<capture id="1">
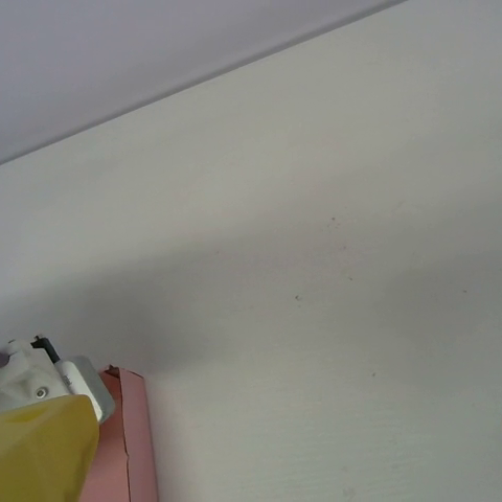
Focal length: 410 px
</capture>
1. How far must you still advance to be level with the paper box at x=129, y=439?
127 mm
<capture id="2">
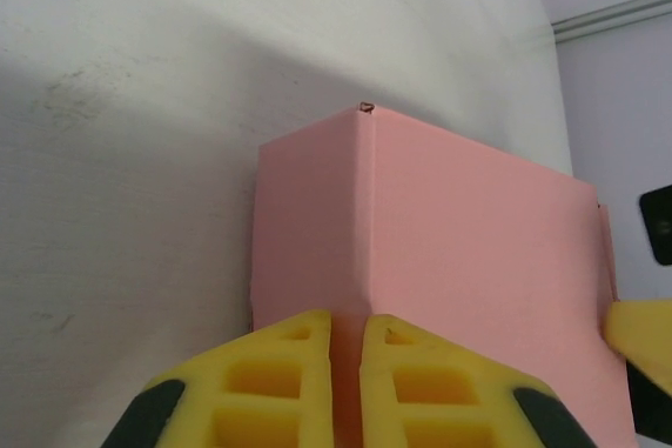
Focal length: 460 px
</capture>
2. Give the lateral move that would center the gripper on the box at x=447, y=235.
24 mm to the right
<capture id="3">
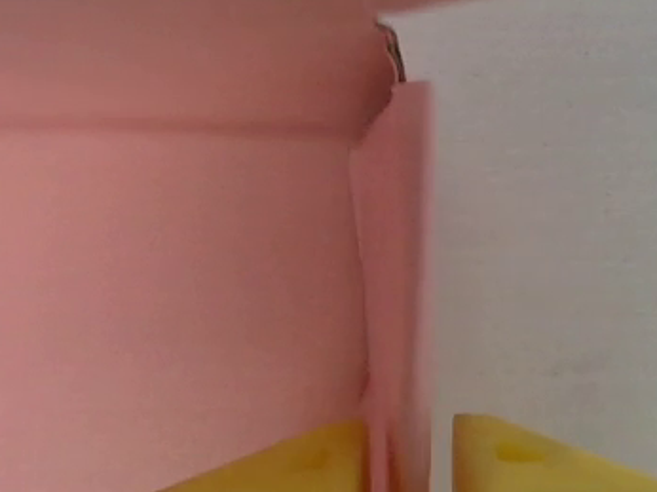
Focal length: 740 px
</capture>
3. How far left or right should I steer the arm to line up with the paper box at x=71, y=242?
51 mm to the left
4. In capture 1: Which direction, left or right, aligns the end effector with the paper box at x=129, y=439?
left
